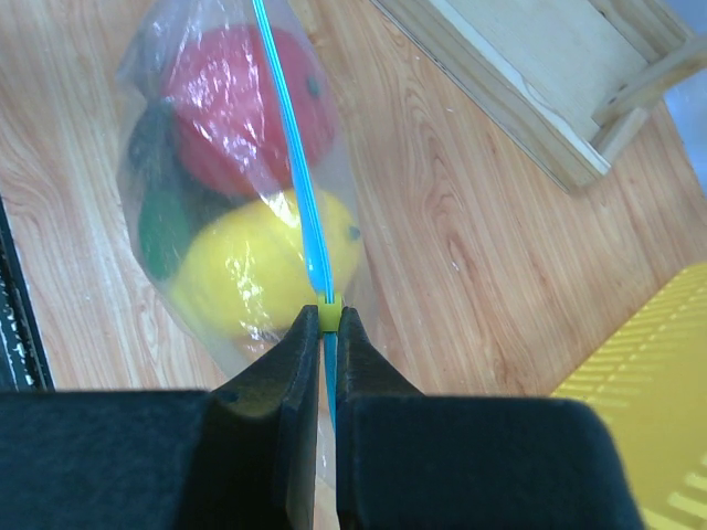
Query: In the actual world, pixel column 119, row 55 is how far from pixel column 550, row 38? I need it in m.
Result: 0.457 m
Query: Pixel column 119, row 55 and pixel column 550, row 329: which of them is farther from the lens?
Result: Pixel column 550, row 329
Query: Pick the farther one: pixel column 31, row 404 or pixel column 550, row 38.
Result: Pixel column 550, row 38
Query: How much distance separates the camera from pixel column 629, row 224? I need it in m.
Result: 0.481 m
